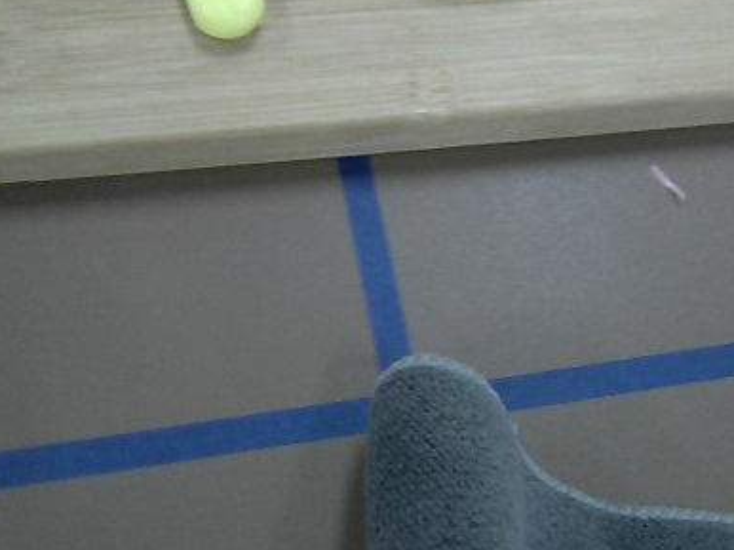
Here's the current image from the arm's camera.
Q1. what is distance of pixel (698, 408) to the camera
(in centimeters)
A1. 24.2 centimeters

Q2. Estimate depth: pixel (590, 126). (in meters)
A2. 0.276 meters

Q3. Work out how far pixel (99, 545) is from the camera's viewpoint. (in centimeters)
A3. 22.5 centimeters

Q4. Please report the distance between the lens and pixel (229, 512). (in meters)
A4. 0.228 meters

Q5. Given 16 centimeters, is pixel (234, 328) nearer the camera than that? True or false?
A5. False

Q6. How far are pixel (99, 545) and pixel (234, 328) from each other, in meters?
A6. 0.068 meters

